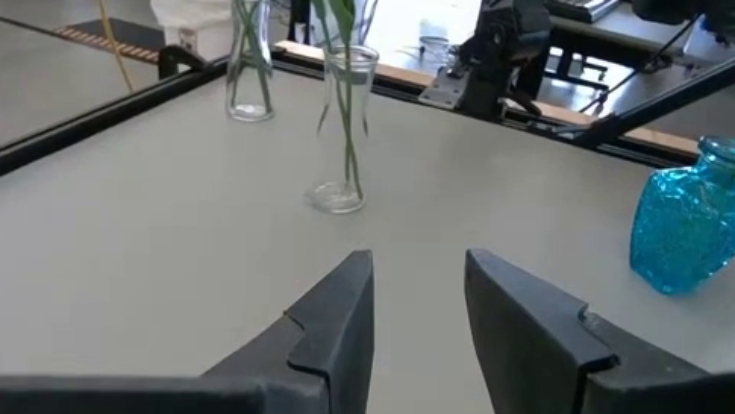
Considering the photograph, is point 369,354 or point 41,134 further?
point 41,134

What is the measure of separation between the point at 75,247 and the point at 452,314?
288 mm

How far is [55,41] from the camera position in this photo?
3.000 meters

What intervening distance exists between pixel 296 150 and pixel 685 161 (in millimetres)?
494

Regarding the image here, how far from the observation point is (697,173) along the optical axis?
38.1cm

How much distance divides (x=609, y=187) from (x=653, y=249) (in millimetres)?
157

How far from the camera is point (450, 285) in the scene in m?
0.388

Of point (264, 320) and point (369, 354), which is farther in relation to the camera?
point (264, 320)

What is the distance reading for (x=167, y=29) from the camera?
7.545 feet

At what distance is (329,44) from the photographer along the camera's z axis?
1.268 feet

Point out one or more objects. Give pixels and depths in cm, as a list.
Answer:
- blue vase (702,219): 36.7 cm

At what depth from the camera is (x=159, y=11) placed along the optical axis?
2.259 m

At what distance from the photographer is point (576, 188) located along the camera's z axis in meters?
0.535

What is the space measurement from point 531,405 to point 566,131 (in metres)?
0.616

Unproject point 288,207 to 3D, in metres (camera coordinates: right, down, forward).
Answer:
(-0.072, 0.000, 0.448)

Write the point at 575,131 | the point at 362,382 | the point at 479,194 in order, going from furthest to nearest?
the point at 575,131 > the point at 479,194 > the point at 362,382

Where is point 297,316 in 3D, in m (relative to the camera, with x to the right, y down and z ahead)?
(-0.010, 0.016, 0.074)

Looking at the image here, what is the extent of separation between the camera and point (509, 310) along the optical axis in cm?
7.9
